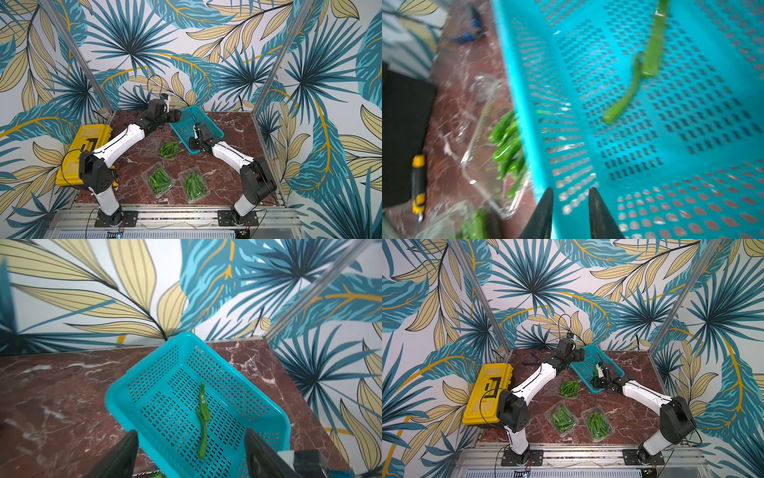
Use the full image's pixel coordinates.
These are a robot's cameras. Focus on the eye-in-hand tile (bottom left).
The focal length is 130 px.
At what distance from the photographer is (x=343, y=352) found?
0.471m

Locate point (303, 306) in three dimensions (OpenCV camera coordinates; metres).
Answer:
(0.476, -0.201, 0.561)

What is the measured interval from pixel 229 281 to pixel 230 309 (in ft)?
0.351

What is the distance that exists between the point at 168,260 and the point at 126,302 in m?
0.136

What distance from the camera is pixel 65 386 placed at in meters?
0.319

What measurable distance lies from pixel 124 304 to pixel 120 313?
27mm

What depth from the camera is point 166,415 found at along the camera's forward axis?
0.349 metres

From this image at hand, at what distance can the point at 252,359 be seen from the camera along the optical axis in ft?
1.867

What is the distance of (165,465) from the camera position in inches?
8.43

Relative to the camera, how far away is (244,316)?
53.9cm

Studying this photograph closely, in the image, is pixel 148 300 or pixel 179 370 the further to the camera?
pixel 179 370

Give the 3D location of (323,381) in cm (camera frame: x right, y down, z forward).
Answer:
(52.8, 8.8, 53.2)

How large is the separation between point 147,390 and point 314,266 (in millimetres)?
650

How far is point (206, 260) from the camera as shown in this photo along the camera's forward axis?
1.037 ft

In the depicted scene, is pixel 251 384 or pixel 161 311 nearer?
pixel 251 384

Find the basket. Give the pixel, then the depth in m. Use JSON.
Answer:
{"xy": [152, 371], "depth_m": 0.330}

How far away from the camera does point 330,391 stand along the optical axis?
51.5 cm
